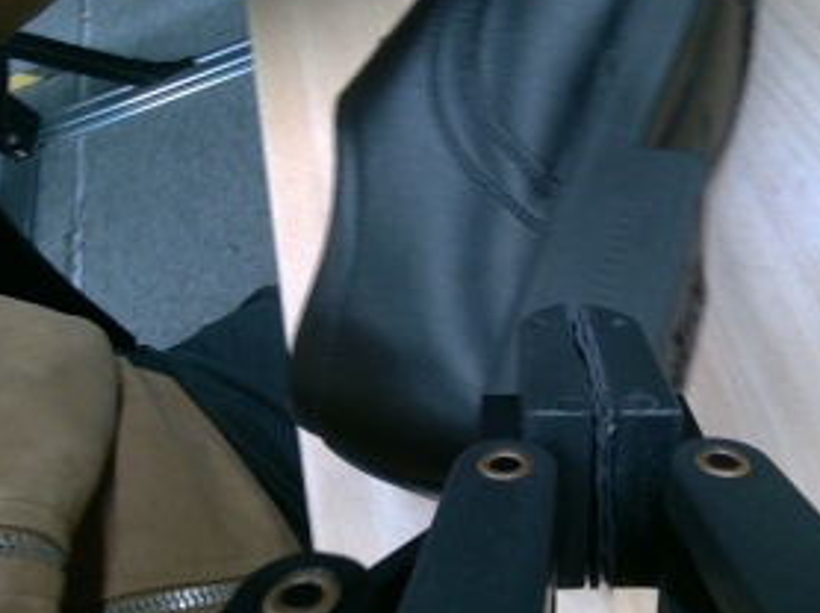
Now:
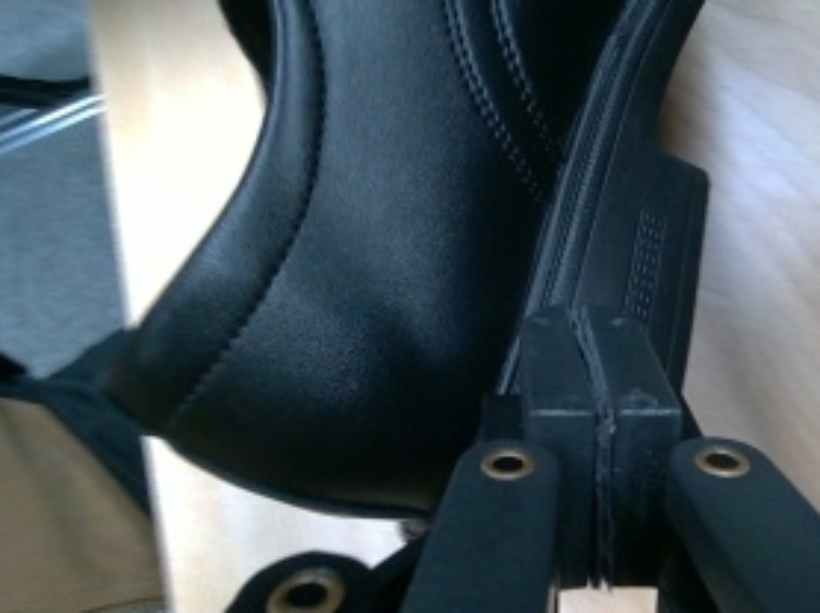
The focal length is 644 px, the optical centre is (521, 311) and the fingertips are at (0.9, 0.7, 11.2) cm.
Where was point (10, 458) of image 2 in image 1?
[159, 427]
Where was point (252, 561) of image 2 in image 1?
[391, 539]
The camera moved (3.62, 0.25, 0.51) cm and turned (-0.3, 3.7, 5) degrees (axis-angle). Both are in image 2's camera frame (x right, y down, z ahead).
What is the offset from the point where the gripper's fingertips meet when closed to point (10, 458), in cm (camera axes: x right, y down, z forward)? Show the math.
Same point in image 1: (159, 427)
Lens distortion: small
With the camera's turn undone = (159, 427) rotated by (0.3, -3.7, -5) degrees = (115, 462)
Parallax in x = 115 - 10 = 105 px
Pixels from centre = 115 - 521 = -406 px
Depth = (focal length × move right - pixels from centre × move ahead) / parallax = (644 × 3.62 - (-406) × 0.51) / 105 = (2331.28 - (-207.06)) / 105 = 2538.34 / 105 = 24.2 cm
Right of the camera ≈ -19.4 cm
Down from the camera ≈ 5.6 cm
From the fingertips = (right, down, depth) - fingertips = (-19.4, 5.6, 24.2) - (0.9, 0.7, 11.2) = (-20.3, 4.9, 13.0) cm
Between the fingers? no
